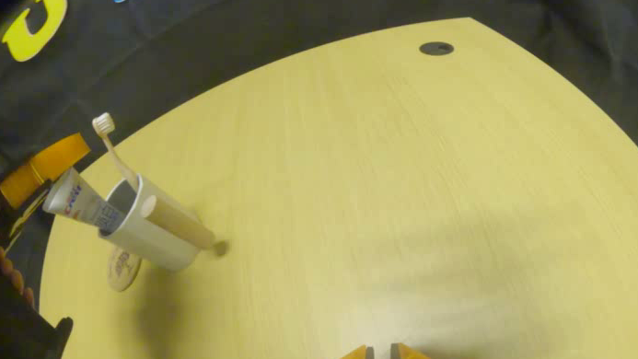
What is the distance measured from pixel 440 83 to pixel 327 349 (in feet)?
1.17

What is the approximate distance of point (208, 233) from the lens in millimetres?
262

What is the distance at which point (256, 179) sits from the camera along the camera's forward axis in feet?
1.10

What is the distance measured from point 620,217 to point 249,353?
0.35 metres

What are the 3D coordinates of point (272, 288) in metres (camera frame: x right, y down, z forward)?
(-0.041, 0.102, 0.240)

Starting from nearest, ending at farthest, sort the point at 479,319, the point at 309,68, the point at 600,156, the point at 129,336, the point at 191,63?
the point at 479,319
the point at 600,156
the point at 129,336
the point at 309,68
the point at 191,63

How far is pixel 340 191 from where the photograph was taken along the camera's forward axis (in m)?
0.28

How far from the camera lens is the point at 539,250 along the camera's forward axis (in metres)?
0.18

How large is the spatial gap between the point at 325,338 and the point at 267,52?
24.85 inches

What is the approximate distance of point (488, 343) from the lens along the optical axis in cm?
14.9

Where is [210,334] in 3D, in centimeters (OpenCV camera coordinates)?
(-10.6, 15.1, 23.1)

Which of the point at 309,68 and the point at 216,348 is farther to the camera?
the point at 309,68

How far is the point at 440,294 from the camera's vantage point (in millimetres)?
187

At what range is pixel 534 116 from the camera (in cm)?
26.7

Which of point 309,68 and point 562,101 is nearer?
point 562,101

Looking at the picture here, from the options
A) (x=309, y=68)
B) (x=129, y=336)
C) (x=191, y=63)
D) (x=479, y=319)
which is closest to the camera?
(x=479, y=319)

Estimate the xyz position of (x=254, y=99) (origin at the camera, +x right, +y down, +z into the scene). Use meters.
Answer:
(-0.104, -0.149, 0.469)

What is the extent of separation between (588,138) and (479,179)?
0.495 feet

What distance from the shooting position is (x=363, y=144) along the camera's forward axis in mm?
314

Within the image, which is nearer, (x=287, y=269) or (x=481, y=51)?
(x=287, y=269)

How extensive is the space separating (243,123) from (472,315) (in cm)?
38.9

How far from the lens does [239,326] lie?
22.6cm

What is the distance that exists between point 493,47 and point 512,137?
9.68 inches
